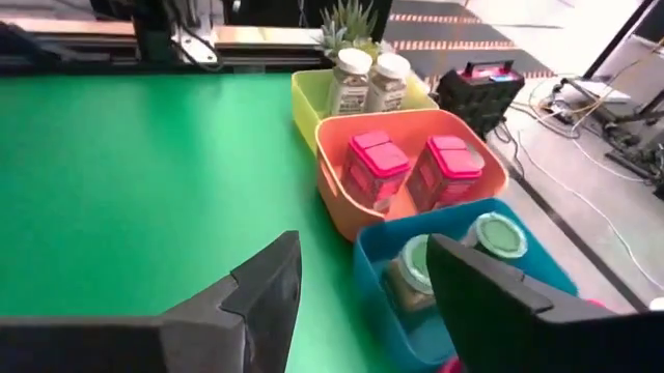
Q: How far should the end effector advance along its axis to be level with the pink plastic tray at column 409, row 125? Tell me briefly.
A: About 0.348 meters along the axis.
Q: wrist camera vertical offset from the tool axis to the blue tray at column 381, row 248
Tell me briefly.
A: Looks like 0.124 meters down.
Q: From the gripper's perspective, how far above or below its aim is the jar at column 349, row 87? Tell me briefly.
A: Estimate: 0.022 meters up.
Q: How far do I shift left or right to line up with the blue tray at column 381, row 248? Answer in a sentence.
A: It comes to 0.034 meters right.
Q: Would the jar at column 349, row 87 remain out ahead of the end effector after it moves 0.3 meters forward? True or false?
A: true
